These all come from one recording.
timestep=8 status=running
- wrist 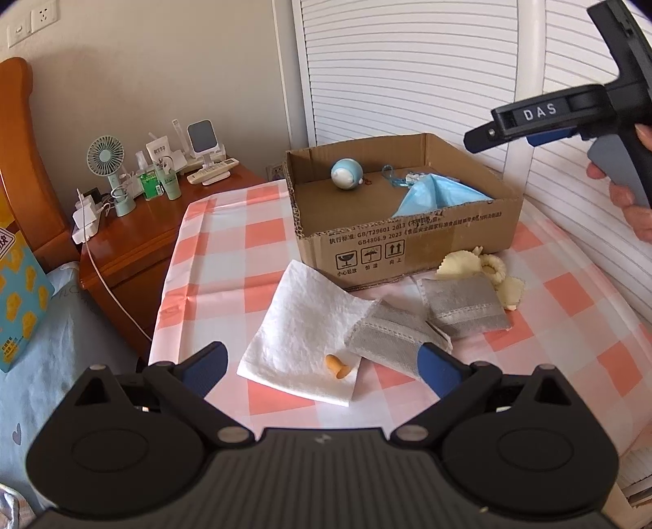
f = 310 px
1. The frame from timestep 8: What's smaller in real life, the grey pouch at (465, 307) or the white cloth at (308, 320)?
grey pouch
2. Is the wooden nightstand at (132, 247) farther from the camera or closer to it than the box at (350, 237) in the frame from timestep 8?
farther
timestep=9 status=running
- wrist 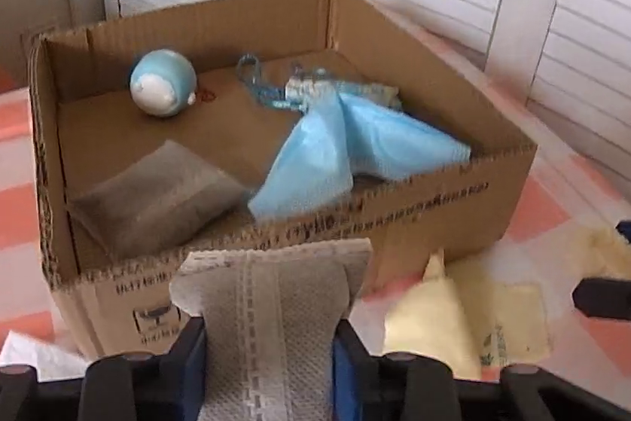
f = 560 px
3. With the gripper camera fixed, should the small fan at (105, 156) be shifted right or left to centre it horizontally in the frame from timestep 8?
right
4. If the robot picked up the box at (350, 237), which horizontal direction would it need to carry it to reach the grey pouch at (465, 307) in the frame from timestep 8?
right
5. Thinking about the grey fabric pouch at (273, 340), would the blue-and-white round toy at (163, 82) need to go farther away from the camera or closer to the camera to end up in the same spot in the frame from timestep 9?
closer
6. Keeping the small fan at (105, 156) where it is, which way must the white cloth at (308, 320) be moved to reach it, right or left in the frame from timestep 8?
left
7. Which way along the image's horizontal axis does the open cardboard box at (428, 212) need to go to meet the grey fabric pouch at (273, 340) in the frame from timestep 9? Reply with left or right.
left
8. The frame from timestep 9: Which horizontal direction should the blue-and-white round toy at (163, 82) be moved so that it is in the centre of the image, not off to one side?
right
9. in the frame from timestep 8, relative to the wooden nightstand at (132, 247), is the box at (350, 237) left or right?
right
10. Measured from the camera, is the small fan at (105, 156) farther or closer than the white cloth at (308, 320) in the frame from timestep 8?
farther
